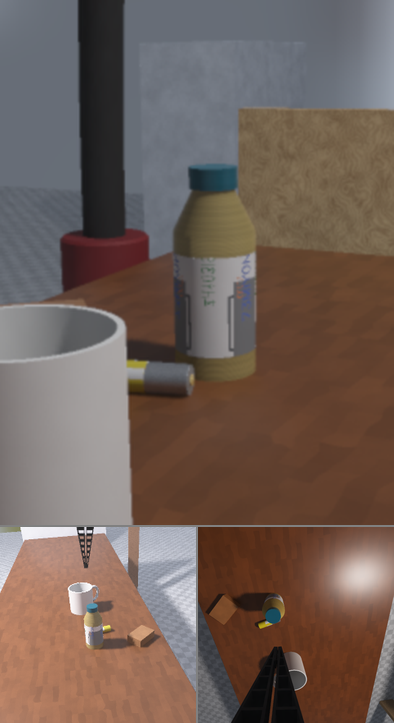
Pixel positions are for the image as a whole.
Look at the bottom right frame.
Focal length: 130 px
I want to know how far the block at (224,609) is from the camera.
12.6 inches
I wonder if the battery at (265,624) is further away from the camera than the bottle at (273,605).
Yes
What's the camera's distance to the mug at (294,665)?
14.6 inches
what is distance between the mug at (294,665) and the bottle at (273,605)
8.0 inches
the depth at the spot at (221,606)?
12.5 inches
